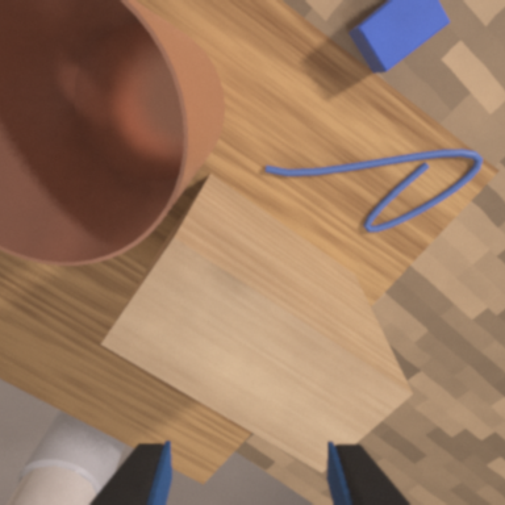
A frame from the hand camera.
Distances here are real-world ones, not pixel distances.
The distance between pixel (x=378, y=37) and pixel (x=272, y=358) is 19.0 centimetres.
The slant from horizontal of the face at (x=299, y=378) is 0 degrees.
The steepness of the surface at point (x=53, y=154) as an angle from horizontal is 90 degrees.
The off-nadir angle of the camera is 22 degrees.
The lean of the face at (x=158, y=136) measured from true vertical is 90 degrees.
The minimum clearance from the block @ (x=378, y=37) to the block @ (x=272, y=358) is 11.8 centimetres.
